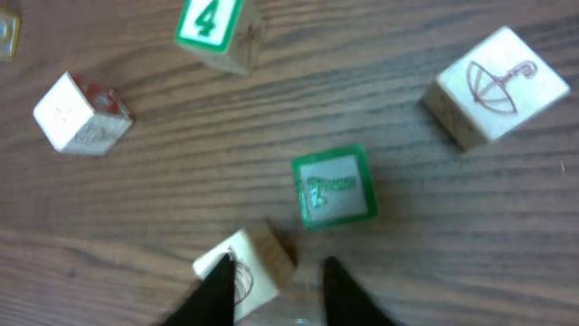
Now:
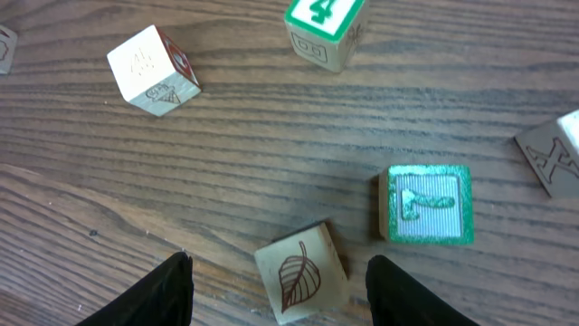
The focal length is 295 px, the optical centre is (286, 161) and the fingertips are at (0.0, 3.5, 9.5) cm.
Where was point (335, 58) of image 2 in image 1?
[235, 64]
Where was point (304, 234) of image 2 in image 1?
[232, 238]
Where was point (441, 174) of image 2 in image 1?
[341, 156]
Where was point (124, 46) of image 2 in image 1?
[45, 101]
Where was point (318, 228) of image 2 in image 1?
[244, 230]
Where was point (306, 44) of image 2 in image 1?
[206, 58]
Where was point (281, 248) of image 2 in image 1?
[214, 255]
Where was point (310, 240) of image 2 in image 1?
[238, 242]
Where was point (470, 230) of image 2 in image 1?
[374, 203]
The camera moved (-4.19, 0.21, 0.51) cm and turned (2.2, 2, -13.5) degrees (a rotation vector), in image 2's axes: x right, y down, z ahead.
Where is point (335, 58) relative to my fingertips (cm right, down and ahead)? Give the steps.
Same point in image 1: (235, 64)
Lens distortion: small
With the camera's turn undone = (235, 64) rotated by (-2.2, -2, 13.5) degrees = (248, 66)
Shift in x = 248 − 335 = -87 px
Pixels from centre = 248 − 286 = -38 px
Depth = (focal length × move right − pixels from centre × move ahead) ÷ shift = (295 × (-4.19) − (-38) × 0.51) ÷ (-87) = (-1236.05 − (-19.38)) ÷ (-87) = -1216.67 ÷ (-87) = 14.0 cm
Right of the camera = (x − centre x) × depth ÷ focal length = (335 − 286) × 14.0 ÷ 295 = 2.3 cm
Down from the camera = (y − centre y) × depth ÷ focal length = (58 − 161) × 14.0 ÷ 295 = -4.9 cm
Offset = (right, down, depth) − fingertips = (2.3, -4.9, 14.0) − (0.0, 3.5, 9.5) = (2.3, -8.4, 4.5) cm
Between the fingers? no
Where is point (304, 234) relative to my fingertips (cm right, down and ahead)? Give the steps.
Same point in image 1: (232, 238)
Lens distortion: small
With the camera's turn undone = (232, 238) rotated by (-2.2, -2, 13.5) degrees = (203, 235)
Shift in x = 203 − 304 = -101 px
Pixels from centre = 203 − 286 = -83 px
Depth = (focal length × move right − pixels from centre × move ahead) ÷ shift = (295 × (-4.19) − (-83) × 0.51) ÷ (-101) = (-1236.05 − (-42.33)) ÷ (-101) = -1193.72 ÷ (-101) = 11.8 cm
Right of the camera = (x − centre x) × depth ÷ focal length = (304 − 286) × 11.8 ÷ 295 = 0.7 cm
Down from the camera = (y − centre y) × depth ÷ focal length = (234 − 161) × 11.8 ÷ 295 = 2.9 cm
Offset = (right, down, depth) − fingertips = (0.7, 2.9, 11.8) − (0.0, 3.5, 9.5) = (0.7, -0.6, 2.3) cm
Between the fingers? no
